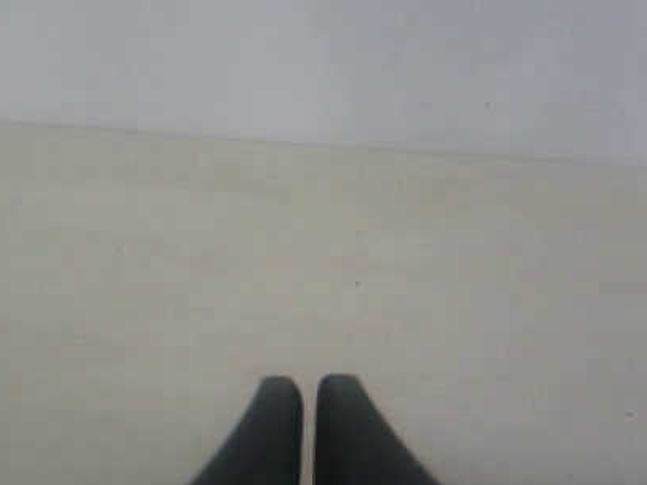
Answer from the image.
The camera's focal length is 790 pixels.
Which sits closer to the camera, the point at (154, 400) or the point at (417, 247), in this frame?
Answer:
The point at (154, 400)
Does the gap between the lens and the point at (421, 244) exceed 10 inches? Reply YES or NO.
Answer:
YES
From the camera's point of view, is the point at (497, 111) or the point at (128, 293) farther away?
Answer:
The point at (497, 111)
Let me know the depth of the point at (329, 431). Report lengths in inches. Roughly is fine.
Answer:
4 inches
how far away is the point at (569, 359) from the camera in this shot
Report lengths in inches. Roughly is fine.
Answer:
18 inches
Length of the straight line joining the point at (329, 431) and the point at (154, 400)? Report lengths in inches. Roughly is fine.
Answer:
13 inches
